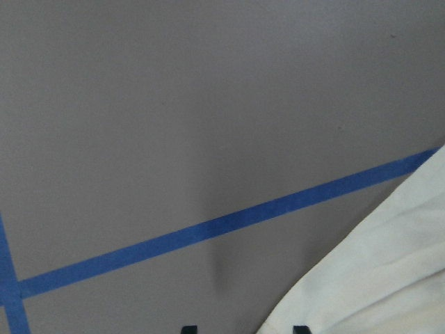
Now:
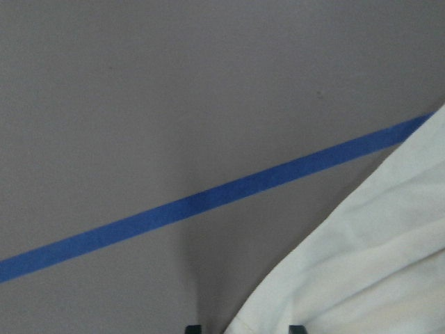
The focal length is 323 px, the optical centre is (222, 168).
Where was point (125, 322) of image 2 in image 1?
[168, 324]
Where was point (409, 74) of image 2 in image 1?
[418, 113]
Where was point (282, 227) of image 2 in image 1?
[306, 244]
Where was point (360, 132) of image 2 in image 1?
[375, 163]
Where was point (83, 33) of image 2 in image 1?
[140, 72]
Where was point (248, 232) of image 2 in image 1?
[277, 247]
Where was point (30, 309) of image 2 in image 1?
[86, 310]
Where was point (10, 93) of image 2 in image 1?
[76, 122]
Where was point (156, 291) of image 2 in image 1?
[195, 297]
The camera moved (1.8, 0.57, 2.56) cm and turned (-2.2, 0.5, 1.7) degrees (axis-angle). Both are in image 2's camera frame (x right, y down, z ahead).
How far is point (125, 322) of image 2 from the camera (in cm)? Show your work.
Match in image 1: (168, 324)
Lens distortion: small
Without the rotation = (168, 324) rotated by (2.2, -0.5, -1.7) degrees = (170, 311)
Shift in x = 170 - 125 = 45 px
Pixels from centre = 170 - 222 = -52 px
Depth = (focal length * move right - pixels from centre * move ahead) / shift = (323 * 1.8 - (-52) * 2.56) / 45 = (581.4 - (-133.12)) / 45 = 714.52 / 45 = 15.9 cm
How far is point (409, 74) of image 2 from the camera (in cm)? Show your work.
Match in image 1: (418, 113)
Lens distortion: small
Without the rotation = (418, 113) rotated by (2.2, -0.5, -1.7) degrees = (414, 95)
Shift in y = 95 - 74 = 21 px
Pixels from centre = 95 - 168 = -73 px
Depth = (focal length * move down - pixels from centre * move ahead) / shift = (323 * 0.57 - (-73) * 2.56) / 21 = (184.11 - (-186.88)) / 21 = 370.99 / 21 = 17.7 cm
